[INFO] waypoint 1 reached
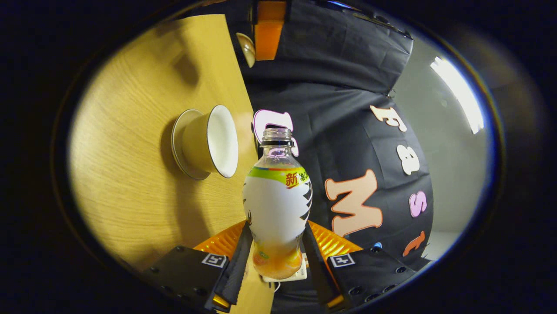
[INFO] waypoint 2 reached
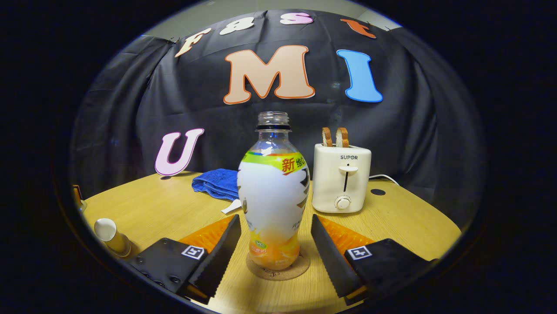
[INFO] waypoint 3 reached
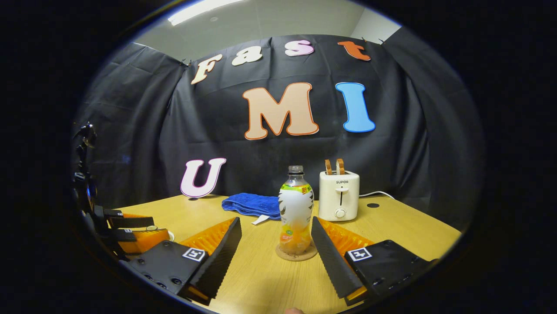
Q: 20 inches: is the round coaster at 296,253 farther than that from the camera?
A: no
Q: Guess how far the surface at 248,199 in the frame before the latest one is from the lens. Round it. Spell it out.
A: four inches
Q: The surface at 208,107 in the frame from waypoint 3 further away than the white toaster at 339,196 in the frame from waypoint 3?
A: yes
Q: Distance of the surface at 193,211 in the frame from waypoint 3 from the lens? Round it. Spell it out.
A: nineteen inches
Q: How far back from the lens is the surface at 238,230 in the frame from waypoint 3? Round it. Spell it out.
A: five inches
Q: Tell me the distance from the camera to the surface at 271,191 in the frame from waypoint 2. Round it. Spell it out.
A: four inches
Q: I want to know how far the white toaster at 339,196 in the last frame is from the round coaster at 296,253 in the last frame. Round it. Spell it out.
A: nine inches
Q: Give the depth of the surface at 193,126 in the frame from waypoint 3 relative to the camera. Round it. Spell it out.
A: thirty-two inches
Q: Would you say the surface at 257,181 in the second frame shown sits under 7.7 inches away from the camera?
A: yes
